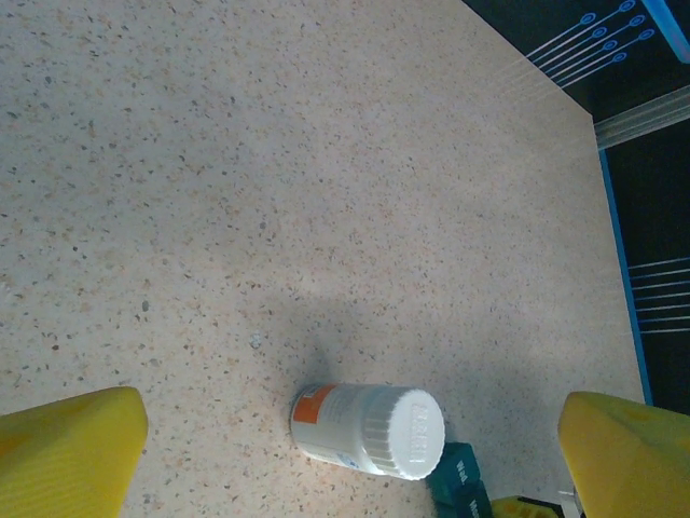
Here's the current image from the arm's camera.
(1) Check whether the bottle at x=367, y=430 sits less than 0.07 m away from the jaw tips.
Solution: no
